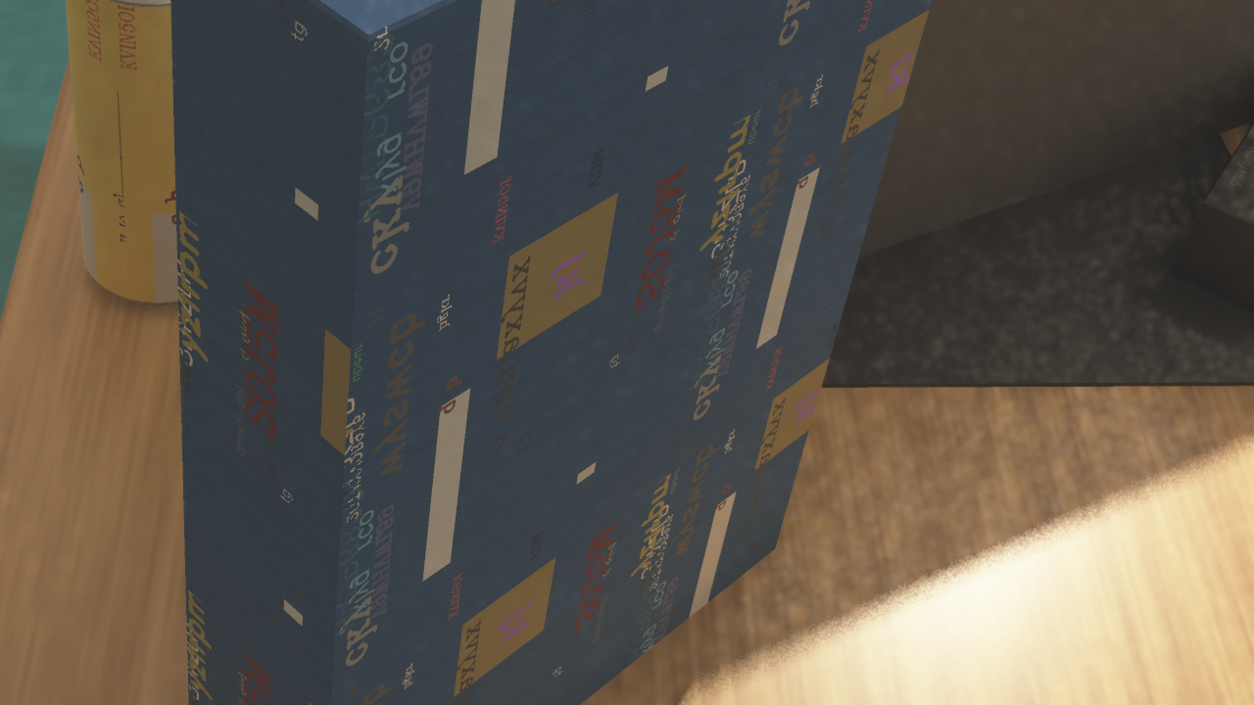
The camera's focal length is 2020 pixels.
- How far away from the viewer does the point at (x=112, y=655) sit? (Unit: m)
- The distance from the camera to the point at (x=112, y=655) is 0.601m.
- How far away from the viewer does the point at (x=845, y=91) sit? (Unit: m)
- The point at (x=845, y=91) is at a depth of 0.508m.
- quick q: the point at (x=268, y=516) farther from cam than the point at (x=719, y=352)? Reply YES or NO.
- NO
